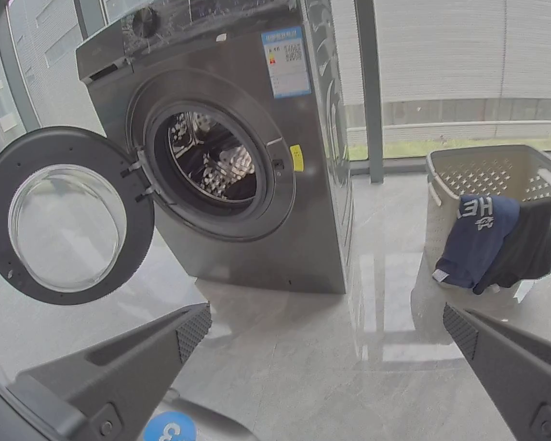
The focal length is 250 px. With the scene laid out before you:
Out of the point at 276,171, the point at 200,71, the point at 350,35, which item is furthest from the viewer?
the point at 350,35

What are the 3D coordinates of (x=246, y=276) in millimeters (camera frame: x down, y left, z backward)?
(180, 94, -812)

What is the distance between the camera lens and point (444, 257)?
513mm

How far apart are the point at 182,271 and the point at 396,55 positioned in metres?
1.283

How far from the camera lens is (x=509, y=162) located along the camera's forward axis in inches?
21.34

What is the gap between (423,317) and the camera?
0.608m

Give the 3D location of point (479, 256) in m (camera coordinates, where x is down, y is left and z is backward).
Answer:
(0.098, -0.449, -0.451)

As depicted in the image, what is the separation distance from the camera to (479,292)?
544mm

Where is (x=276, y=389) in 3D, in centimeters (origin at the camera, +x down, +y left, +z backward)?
(43.3, 1.0, -59.3)

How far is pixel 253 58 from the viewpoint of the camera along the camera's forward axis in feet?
1.178

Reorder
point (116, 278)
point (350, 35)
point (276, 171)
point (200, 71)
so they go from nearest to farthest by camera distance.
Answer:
point (200, 71) < point (276, 171) < point (116, 278) < point (350, 35)

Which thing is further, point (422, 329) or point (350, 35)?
point (350, 35)

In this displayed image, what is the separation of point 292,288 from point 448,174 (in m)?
0.590

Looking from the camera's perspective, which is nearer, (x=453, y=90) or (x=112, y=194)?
(x=112, y=194)

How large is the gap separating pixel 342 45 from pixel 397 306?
3.311 feet

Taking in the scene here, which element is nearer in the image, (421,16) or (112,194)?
(112,194)

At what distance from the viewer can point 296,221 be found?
57.8cm

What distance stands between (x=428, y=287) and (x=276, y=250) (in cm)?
46.8

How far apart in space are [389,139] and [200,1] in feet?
3.526

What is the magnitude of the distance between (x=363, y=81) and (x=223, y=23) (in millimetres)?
720

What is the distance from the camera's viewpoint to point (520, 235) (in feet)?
1.356

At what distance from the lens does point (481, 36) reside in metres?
0.651

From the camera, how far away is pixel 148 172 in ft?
2.109
